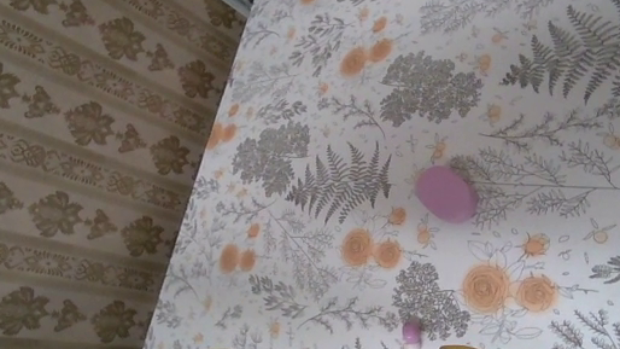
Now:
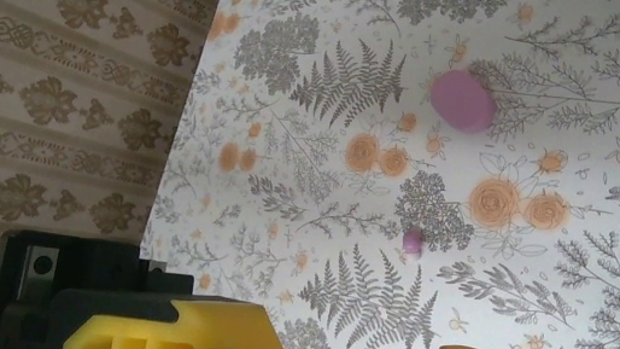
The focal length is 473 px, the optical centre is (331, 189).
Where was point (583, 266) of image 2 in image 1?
[578, 345]
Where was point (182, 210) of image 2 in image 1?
[184, 314]
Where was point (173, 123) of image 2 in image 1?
[174, 228]
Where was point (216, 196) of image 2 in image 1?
[217, 297]
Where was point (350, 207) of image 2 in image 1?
[349, 301]
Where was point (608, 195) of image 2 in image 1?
[592, 273]
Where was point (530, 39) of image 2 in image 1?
[501, 134]
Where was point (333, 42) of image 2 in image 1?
[323, 146]
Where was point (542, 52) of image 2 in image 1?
[513, 145]
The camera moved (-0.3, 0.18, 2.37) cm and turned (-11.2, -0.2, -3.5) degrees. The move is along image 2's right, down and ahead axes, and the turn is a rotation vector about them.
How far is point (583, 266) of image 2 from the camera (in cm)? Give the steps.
In image 1: (578, 345)
Lens distortion: small
With the camera's turn undone = (578, 345) rotated by (11.2, 0.2, 3.5) degrees = (562, 262)
Shift in x = 562 − 583 = -21 px
Pixels from centre = 562 − 331 = 231 px
Depth = (focal length × move right − pixels from centre × move ahead) ÷ shift = (473 × (-0.3) − 231 × 2.37) ÷ (-21) = (-141.9 − 547.47) ÷ (-21) = -689.37 ÷ (-21) = 32.8 cm
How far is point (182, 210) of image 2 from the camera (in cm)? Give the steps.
In image 1: (184, 314)
Lens distortion: small
With the camera's turn undone = (184, 314) rotated by (11.2, 0.2, 3.5) degrees = (186, 210)
Shift in x = 186 − 182 = 4 px, too small to triangulate
Depth by eye ≈ 66.3 cm
